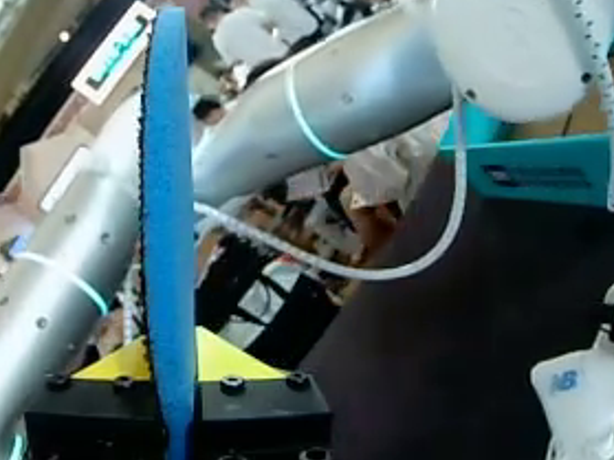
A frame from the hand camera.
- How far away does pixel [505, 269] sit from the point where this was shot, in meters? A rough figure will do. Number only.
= 0.67
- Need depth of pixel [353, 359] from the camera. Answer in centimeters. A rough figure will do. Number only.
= 86
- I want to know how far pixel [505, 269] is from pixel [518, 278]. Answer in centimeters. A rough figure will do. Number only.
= 3
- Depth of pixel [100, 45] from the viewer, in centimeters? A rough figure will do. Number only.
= 593
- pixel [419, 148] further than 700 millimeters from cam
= yes
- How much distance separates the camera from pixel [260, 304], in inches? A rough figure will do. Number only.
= 58
